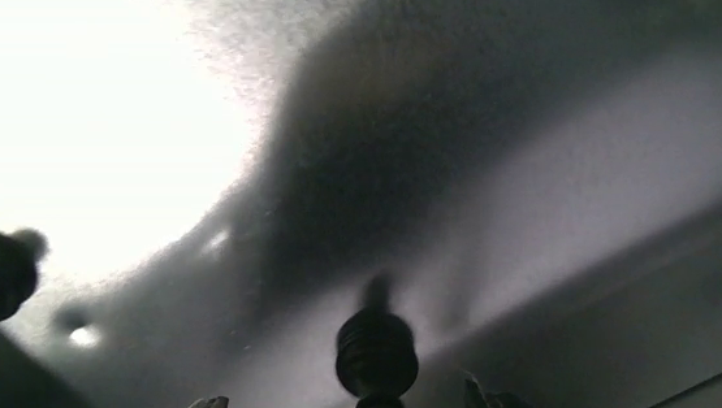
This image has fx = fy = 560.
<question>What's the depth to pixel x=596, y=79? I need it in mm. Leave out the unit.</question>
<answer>94</answer>
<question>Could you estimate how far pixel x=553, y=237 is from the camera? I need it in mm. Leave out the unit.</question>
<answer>104</answer>
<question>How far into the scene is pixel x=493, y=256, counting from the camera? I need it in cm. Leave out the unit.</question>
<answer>10.5</answer>
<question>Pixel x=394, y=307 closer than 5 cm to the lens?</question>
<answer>nope</answer>
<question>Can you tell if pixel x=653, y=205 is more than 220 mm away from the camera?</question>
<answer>nope</answer>
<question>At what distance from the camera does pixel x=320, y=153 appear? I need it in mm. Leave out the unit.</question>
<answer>97</answer>
